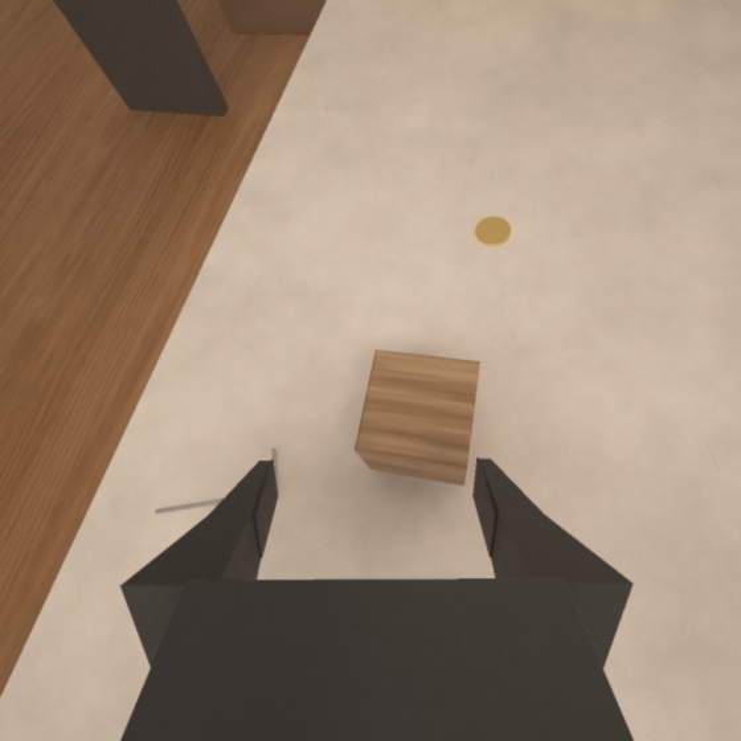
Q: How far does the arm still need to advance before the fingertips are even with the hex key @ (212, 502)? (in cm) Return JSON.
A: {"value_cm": 7.2}
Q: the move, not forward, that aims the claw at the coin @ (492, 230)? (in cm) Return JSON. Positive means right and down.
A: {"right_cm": 7.9, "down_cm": -5.3}
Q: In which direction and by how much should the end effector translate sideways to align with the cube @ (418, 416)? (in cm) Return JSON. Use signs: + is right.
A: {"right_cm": 2.1}
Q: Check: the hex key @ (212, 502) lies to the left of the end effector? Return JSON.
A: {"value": true}
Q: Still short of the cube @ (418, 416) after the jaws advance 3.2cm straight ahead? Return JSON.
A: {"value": true}
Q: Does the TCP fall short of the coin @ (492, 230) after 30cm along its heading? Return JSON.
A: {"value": false}
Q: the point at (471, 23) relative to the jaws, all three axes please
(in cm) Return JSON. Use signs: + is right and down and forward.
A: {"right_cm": 8.3, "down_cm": -19.5, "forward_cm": 35.8}
